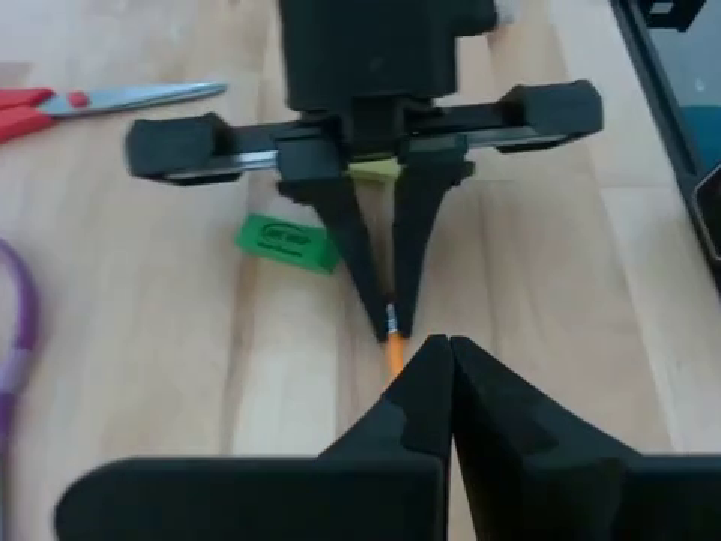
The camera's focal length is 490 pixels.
Depth to pixel (299,149), please.
[1] 12.2 cm [2] 31.5 cm [3] 19.6 cm
=> [3] 19.6 cm
whether pixel (576,139) is farther from the viewer than pixel (622,111)
[1] No [2] Yes
=> [1] No
Depth to pixel (580,388), please.
[1] 9.5 cm [2] 41.6 cm [3] 4.5 cm [4] 19.9 cm
=> [4] 19.9 cm
What is the distance between the camera and pixel (176,310)?
[1] 22.8 cm [2] 14.8 cm
=> [1] 22.8 cm
Say the depth of pixel (214,212).
[1] 25.2 cm [2] 11.7 cm
=> [1] 25.2 cm
